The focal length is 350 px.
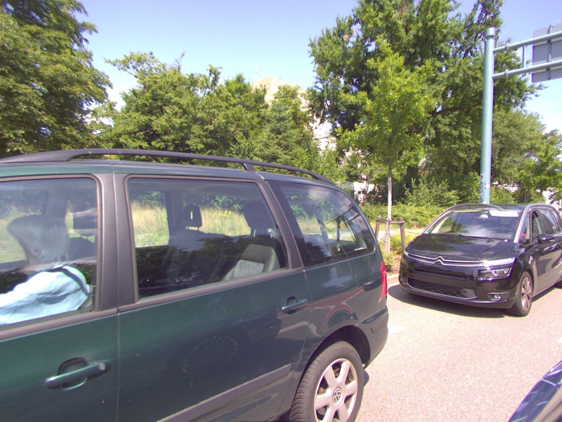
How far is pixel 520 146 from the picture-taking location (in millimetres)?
37220

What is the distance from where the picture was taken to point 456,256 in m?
5.16

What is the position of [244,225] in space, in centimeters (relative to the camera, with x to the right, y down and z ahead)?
(-23, 9, 218)

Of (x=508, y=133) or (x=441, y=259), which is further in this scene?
(x=508, y=133)

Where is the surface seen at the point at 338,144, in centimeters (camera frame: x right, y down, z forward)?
(150, -166, 913)

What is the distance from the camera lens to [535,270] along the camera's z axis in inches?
210

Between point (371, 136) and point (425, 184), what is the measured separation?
1748 centimetres

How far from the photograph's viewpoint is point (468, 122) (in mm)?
23744

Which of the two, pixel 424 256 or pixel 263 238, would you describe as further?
pixel 424 256

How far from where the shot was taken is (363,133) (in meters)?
8.73

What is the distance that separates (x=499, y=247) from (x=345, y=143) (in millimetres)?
4756

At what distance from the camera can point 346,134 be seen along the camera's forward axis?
863 cm

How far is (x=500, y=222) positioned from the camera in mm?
8236

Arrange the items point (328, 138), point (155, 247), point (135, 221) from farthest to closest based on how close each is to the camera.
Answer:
point (328, 138), point (155, 247), point (135, 221)

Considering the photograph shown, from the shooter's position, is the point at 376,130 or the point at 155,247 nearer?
the point at 155,247

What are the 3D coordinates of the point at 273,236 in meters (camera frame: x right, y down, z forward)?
(-0.09, 0.26, 3.71)

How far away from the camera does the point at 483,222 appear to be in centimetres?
778

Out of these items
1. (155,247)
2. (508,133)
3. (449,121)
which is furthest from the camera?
(508,133)

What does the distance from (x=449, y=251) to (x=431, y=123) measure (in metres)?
21.0

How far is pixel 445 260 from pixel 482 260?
1.55 ft

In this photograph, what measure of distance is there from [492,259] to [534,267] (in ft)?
3.31

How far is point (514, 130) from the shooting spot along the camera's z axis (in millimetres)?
32609

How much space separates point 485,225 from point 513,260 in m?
2.94
